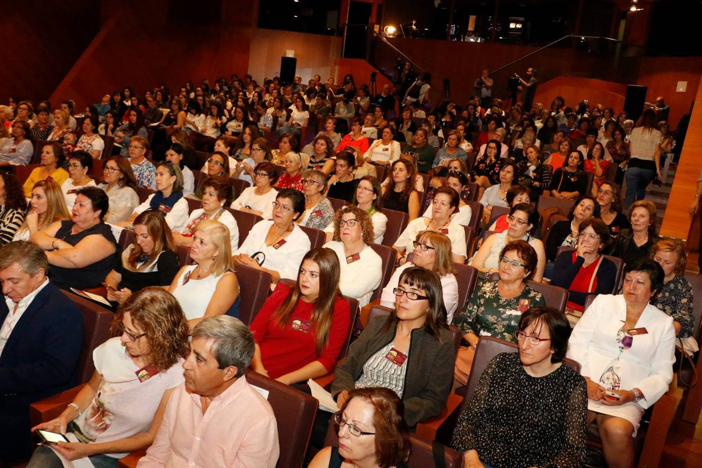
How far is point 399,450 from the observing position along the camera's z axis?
6.07 ft

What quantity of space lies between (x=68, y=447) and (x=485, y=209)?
4.46 metres

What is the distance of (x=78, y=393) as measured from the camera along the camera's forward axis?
2.46 meters

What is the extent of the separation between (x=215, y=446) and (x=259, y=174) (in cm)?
353

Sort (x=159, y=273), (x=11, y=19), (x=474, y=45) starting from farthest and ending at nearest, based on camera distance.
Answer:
(x=474, y=45) > (x=11, y=19) > (x=159, y=273)

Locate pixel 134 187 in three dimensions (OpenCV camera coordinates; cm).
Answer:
(-186, -40, 522)

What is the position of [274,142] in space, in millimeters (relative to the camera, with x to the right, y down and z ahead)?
(-1240, -1478, 9812)

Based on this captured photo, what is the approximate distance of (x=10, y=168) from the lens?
5725 millimetres

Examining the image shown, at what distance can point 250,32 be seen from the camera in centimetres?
1608

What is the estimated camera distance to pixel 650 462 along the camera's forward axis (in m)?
2.88

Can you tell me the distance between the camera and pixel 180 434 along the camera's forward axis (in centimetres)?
206

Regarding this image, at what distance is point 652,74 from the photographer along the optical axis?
46.1ft

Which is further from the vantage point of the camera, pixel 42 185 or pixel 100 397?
pixel 42 185

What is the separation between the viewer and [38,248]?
2675mm

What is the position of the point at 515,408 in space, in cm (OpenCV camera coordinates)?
(64, 68, 237)

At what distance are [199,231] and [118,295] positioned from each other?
69cm

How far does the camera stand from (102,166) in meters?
6.44

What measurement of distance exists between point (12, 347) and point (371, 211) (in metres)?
2.87

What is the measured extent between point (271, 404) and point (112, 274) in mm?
1973

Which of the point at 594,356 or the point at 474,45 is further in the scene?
the point at 474,45

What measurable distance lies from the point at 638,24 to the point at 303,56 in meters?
8.74

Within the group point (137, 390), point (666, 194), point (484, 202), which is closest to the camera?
point (137, 390)

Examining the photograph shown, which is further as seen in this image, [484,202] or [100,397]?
[484,202]
